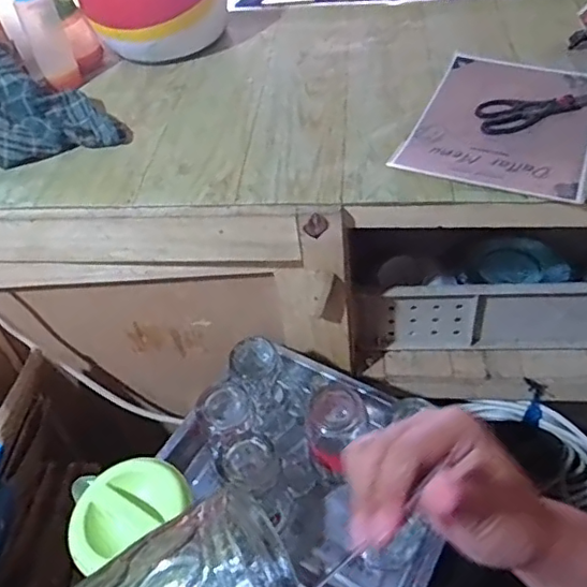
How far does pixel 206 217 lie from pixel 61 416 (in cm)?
60.1

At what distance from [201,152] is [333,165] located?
17.8cm

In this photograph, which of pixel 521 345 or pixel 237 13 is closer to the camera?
pixel 521 345

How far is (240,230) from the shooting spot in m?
0.707

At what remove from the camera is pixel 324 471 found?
782 mm

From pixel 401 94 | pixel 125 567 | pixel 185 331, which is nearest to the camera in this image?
pixel 125 567

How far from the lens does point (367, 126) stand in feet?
2.586

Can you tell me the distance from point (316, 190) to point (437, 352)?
38.6cm

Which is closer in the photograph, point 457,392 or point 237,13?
point 457,392

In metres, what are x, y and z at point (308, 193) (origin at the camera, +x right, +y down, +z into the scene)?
(0.018, -0.118, 0.701)

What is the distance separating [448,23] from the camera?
3.140 feet

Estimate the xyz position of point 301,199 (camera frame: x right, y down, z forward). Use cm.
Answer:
(0.9, -11.2, 69.8)

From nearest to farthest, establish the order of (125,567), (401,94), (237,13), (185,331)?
(125,567) < (401,94) < (185,331) < (237,13)

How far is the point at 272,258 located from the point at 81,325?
0.356 meters

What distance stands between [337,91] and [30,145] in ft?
1.411

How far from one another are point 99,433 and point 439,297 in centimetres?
68.1

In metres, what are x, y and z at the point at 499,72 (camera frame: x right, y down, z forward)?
(0.299, -0.320, 0.840)

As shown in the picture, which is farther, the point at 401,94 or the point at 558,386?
the point at 558,386

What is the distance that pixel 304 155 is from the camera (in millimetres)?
748

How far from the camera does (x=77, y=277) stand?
0.829 meters

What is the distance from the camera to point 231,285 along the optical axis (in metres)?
0.833

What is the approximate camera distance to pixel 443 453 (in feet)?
0.963

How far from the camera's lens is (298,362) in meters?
0.869
